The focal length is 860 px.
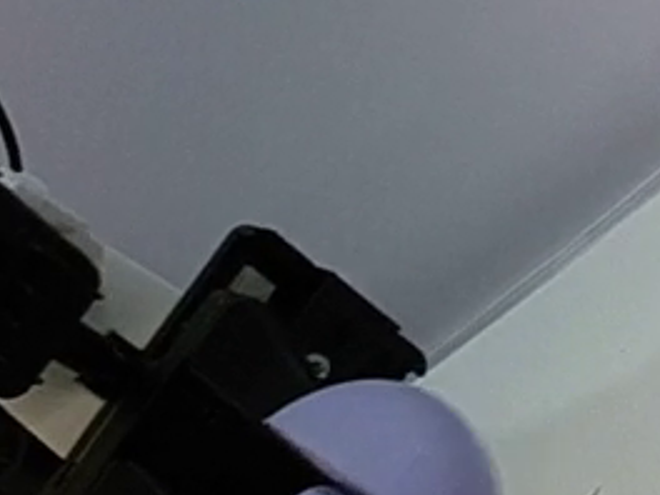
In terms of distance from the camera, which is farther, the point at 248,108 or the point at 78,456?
the point at 248,108

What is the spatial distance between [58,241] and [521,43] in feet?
1.687

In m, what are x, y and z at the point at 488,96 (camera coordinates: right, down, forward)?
(0.120, -0.114, 0.630)

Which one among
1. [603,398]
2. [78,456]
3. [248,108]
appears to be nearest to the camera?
[78,456]

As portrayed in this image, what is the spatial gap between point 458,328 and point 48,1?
15.71 inches

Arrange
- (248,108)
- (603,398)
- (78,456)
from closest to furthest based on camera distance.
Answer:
(78,456), (603,398), (248,108)

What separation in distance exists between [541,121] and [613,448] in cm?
27.1

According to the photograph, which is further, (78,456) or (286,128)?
(286,128)

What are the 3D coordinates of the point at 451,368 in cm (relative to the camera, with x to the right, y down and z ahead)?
(9.1, 9.3, 64.5)

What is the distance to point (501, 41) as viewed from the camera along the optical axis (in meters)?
0.612

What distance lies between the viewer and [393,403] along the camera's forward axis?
0.119 metres

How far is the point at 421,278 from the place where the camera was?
694mm

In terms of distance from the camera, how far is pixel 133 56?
54.2cm

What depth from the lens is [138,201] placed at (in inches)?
23.41

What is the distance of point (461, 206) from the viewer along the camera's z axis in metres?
0.672

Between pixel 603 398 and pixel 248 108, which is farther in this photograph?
pixel 248 108

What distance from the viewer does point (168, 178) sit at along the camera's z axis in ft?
1.942

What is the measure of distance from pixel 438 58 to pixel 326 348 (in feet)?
1.410

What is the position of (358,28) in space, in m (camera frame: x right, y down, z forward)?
(0.019, -0.151, 0.576)

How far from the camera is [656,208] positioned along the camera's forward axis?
0.622 metres

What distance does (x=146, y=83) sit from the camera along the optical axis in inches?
21.80

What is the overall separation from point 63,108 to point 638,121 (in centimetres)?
46.0

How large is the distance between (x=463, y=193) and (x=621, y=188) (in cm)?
15.4
